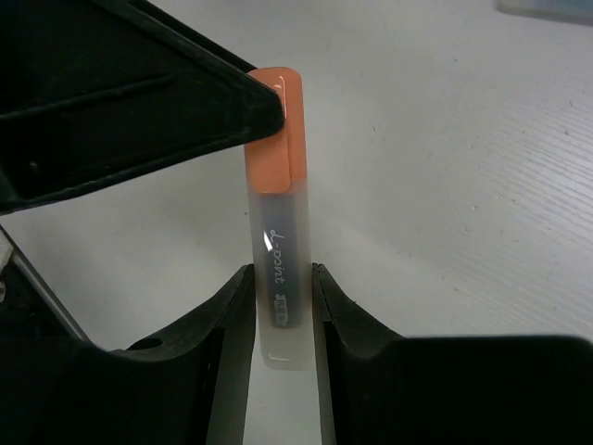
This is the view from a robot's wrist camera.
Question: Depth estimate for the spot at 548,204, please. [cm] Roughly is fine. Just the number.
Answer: 21

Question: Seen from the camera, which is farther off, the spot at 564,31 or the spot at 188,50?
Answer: spot at 564,31

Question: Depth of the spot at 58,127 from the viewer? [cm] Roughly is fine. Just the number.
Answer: 11

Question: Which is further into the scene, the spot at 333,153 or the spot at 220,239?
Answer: spot at 220,239

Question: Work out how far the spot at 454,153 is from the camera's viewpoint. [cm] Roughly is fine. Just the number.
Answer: 24

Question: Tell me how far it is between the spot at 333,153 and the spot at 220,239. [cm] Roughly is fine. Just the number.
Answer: 12

